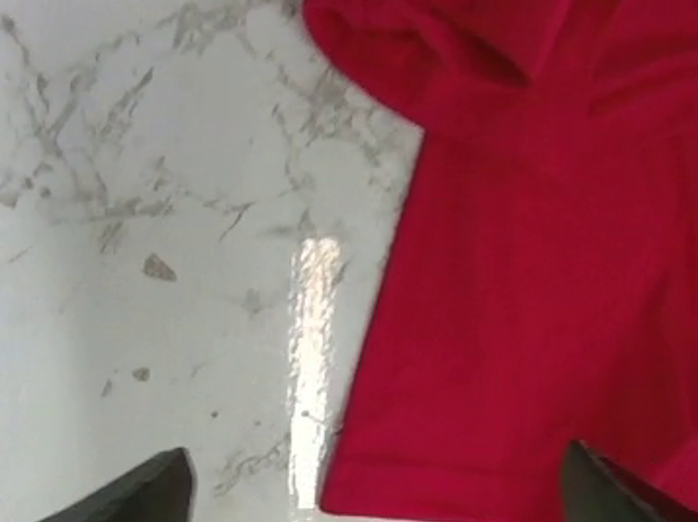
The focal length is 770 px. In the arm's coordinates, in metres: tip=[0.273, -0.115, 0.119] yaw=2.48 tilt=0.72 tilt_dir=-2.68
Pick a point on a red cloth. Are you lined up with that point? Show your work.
Red cloth: pixel (654, 262)
Spot straight below the gripper: (253, 351)
Gap right in the image ≈ 0.156 m
Gap up in the image ≈ 0.023 m
Image right, in the arm's axes = (cos(yaw), sin(yaw)) = (cos(2.48), sin(2.48)) = (-0.789, 0.614)
Image up, in the arm's axes = (-sin(yaw), cos(yaw)) = (-0.614, -0.789)
Move = gap right × image right + gap up × image up = 0.156 × (-0.789, 0.614) + 0.023 × (-0.614, -0.789) = (-0.137, 0.078) m
Target = tip + move = (0.273, -0.115) + (-0.137, 0.078) = (0.136, -0.037) m
Length of the move = √((-0.137)² + 0.078²) = 0.158 m
Lined up (within 0.02 m)? 0.158 ≥ 0.02, so no
